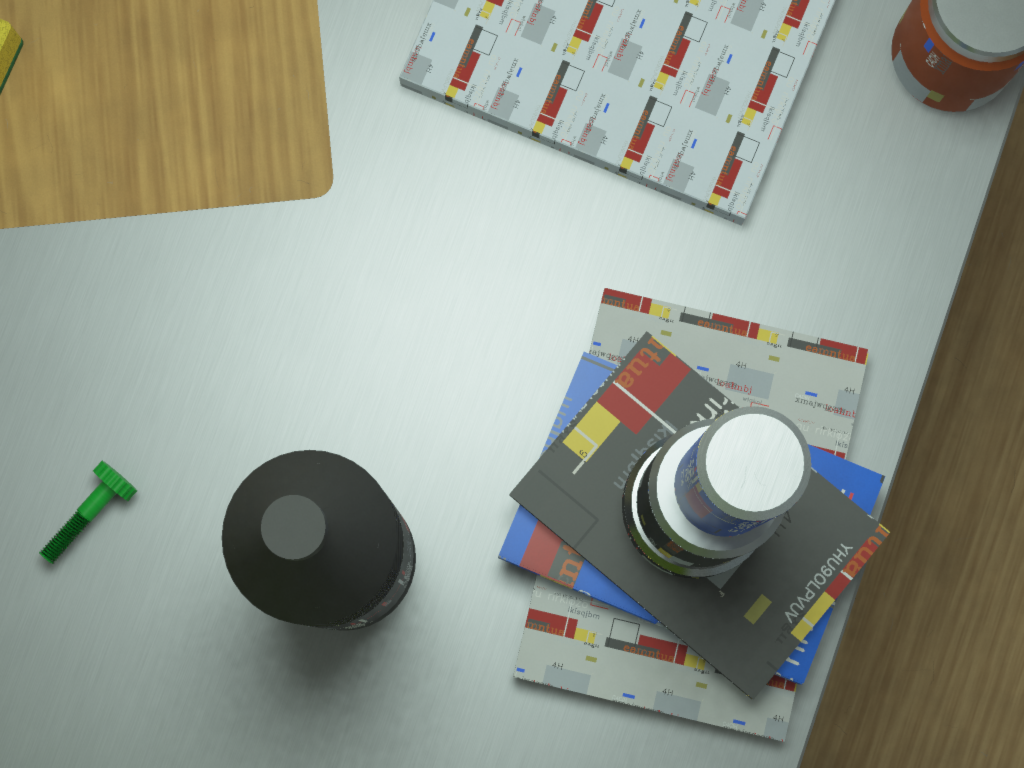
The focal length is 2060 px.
Query: Find the distance between pixel (597, 102) and the camera.
Result: around 1.28 metres
Query: Find the distance between the book @ (729, 604) and the camera.
Result: around 1.21 metres
Query: Find the distance between the can @ (742, 472) and the camera.
Result: around 0.94 metres
Query: Find the distance between pixel (959, 170) and the camera.
Result: around 1.30 metres
Query: Find the distance between the bottle @ (317, 542) and the camera.
Result: around 0.96 metres
